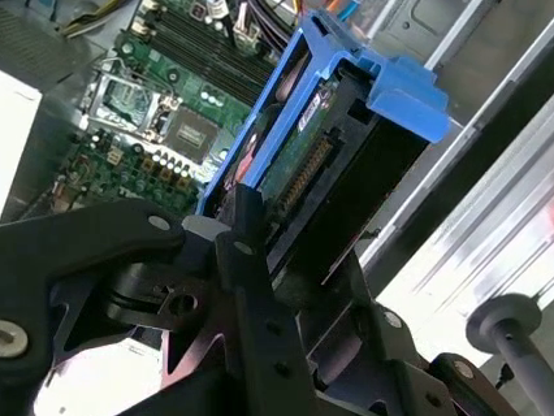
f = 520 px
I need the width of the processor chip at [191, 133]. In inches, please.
Approximately 1.6 in
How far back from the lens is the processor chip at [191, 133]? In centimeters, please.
Approximately 46.5 cm
